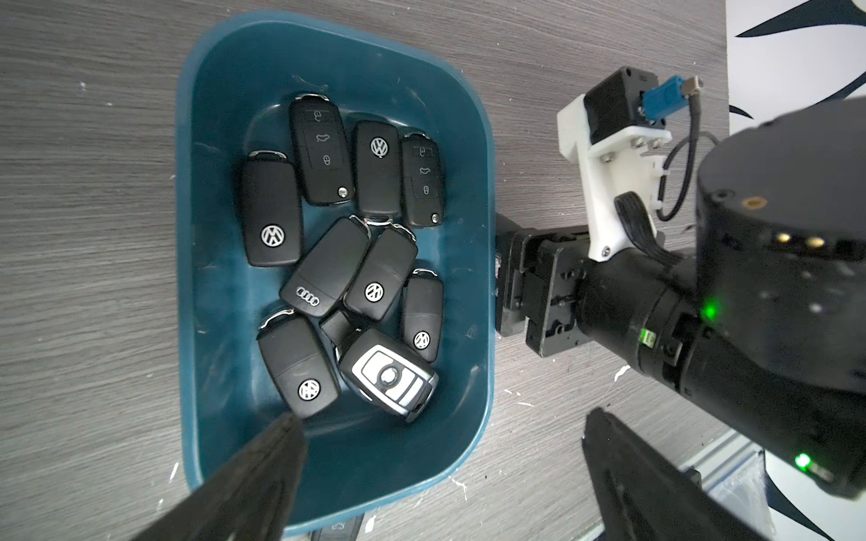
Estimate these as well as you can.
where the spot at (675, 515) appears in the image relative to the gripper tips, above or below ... below
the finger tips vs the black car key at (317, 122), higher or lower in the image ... lower
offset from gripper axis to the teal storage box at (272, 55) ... 90 millimeters to the left, 108 millimeters up
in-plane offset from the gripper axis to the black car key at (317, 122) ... 78 millimeters to the left, 75 millimeters up
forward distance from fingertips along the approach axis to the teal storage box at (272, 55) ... 131 millimeters
